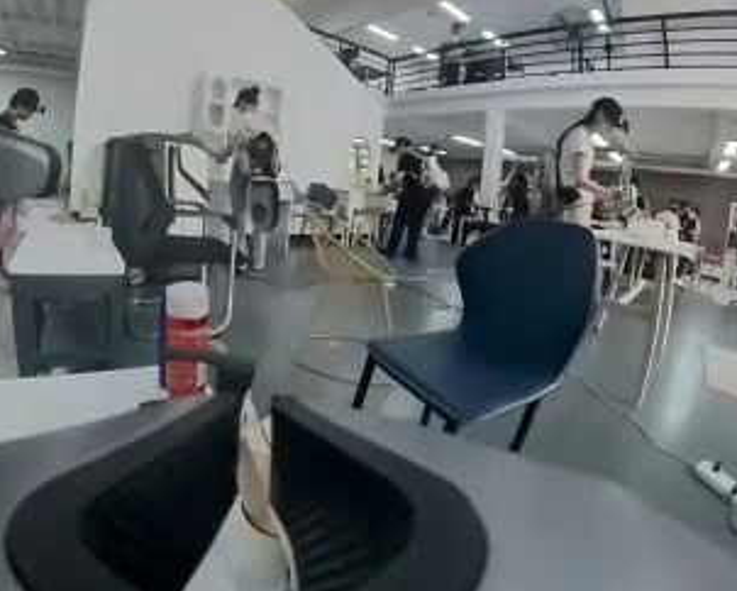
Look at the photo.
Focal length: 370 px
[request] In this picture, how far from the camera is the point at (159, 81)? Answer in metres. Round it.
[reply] ~2.6m.
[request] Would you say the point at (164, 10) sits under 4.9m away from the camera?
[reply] Yes.
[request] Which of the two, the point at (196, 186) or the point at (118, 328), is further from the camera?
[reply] The point at (196, 186).
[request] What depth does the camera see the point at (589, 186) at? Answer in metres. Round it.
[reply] ~2.1m.
